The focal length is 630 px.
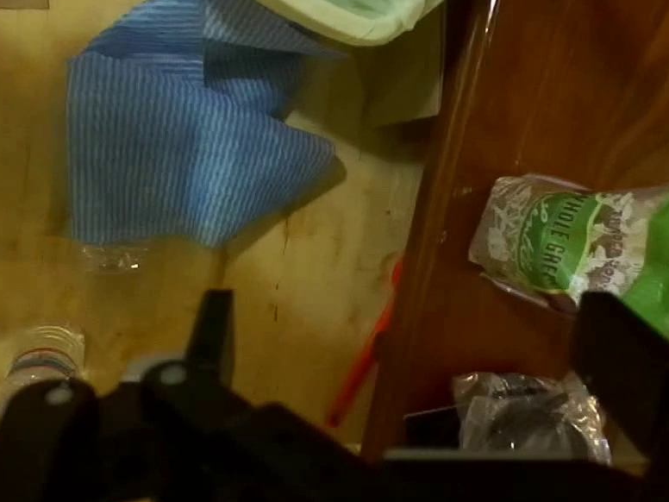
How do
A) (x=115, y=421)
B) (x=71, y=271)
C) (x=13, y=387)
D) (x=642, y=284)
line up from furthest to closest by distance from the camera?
1. (x=71, y=271)
2. (x=13, y=387)
3. (x=642, y=284)
4. (x=115, y=421)

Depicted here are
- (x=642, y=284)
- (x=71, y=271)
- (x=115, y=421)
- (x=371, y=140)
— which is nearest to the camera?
(x=115, y=421)

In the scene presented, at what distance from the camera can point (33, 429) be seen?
0.312 ft

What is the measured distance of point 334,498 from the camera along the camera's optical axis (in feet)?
0.259

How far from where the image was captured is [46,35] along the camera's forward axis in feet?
1.815

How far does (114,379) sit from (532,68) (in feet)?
1.635

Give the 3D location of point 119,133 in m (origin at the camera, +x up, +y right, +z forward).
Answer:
(0.101, -0.185, 0.528)

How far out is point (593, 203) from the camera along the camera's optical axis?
42.6cm

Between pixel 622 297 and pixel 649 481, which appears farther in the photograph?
pixel 622 297

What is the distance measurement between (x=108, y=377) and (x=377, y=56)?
1.403 feet

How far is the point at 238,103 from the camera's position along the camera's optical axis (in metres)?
0.589

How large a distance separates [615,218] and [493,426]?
0.220 m

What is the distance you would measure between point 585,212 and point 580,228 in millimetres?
11

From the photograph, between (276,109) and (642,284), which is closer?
(642,284)

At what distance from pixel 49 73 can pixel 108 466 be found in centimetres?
54.1

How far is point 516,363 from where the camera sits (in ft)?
2.028

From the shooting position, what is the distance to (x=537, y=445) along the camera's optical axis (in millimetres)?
556

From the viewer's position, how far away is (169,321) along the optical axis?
64.9 centimetres

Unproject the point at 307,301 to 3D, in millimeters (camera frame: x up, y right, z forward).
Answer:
(-56, -31, 700)

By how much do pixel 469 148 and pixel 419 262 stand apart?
107mm

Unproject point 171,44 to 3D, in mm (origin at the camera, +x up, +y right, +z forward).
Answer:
(178, -140, 532)

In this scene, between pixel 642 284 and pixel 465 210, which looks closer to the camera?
pixel 642 284

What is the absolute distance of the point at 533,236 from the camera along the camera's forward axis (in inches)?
18.20
